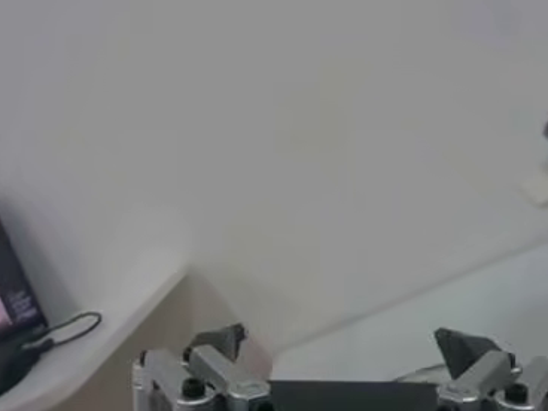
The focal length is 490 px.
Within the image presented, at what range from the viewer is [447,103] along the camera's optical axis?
0.685 m

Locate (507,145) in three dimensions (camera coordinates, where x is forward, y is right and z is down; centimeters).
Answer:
(68.0, 33.8, -8.7)

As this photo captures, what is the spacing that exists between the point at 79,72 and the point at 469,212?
2.091ft

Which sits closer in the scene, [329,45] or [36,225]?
[329,45]

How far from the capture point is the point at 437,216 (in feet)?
2.377

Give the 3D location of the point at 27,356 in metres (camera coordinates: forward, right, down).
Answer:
(0.651, -0.312, 0.193)

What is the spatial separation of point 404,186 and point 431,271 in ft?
0.465

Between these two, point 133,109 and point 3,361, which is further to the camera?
point 133,109

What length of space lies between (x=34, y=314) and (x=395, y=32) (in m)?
0.729

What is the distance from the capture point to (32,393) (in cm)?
52.7

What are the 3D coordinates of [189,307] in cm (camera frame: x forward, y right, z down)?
(84.7, -14.0, 17.3)

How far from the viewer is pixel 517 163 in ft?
2.236

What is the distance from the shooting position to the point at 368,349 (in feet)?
2.238

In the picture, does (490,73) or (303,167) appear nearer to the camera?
(490,73)

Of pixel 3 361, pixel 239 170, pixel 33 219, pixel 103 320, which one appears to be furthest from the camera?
pixel 33 219

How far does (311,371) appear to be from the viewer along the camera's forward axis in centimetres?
71.0

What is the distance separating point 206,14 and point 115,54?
0.157m

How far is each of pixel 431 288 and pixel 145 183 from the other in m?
0.485

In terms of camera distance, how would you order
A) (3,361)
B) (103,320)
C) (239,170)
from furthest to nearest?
(239,170) > (103,320) > (3,361)

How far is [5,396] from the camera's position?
1.853ft

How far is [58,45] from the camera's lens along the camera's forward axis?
0.791 metres

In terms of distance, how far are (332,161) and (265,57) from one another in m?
0.182

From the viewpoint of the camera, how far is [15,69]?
81.5cm
